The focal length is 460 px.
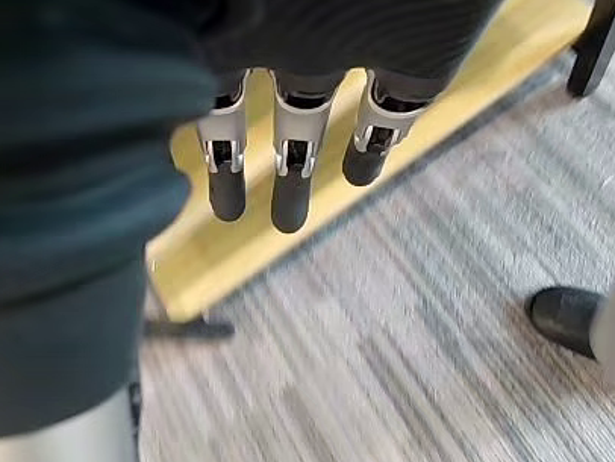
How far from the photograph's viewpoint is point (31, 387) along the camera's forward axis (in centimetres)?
5.2

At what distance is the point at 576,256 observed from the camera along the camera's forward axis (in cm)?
54.7

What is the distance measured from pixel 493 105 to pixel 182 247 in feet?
1.422

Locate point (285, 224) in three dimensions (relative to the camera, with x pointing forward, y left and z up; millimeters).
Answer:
(189, 9, 2)

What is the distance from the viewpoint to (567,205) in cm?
56.0

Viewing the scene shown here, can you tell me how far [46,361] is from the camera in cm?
5.3

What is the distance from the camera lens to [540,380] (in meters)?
0.535

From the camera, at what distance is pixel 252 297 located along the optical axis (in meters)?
0.651

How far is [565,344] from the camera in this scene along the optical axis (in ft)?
1.724

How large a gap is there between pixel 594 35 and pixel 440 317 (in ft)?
1.098

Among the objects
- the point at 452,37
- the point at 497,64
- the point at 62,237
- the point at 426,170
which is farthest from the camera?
the point at 426,170

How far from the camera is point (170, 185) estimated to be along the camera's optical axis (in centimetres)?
6.2

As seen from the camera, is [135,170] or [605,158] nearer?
[135,170]

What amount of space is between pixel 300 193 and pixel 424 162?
0.474 meters

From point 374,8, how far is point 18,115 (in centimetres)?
4.9

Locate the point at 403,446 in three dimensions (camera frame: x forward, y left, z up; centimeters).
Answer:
(56.0, -11.3, -25.6)

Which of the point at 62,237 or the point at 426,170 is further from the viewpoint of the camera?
the point at 426,170

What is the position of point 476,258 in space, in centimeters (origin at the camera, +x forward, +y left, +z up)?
(57.8, -20.2, -3.3)

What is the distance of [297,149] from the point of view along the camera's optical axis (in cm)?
15.5

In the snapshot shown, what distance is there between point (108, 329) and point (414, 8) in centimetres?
6.2

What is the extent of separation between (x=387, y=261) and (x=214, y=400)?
31.0 centimetres

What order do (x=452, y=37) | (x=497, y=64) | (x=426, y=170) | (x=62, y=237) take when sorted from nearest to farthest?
(x=62, y=237)
(x=452, y=37)
(x=497, y=64)
(x=426, y=170)

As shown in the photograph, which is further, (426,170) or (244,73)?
(426,170)
